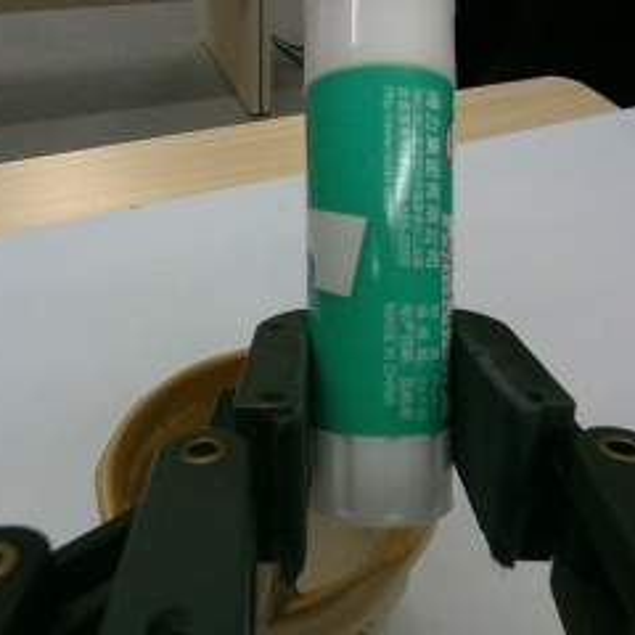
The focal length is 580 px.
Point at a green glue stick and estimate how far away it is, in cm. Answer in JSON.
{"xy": [379, 59], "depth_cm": 8.2}
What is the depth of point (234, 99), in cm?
174.6
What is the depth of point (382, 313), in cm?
8.2
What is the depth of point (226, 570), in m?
0.051
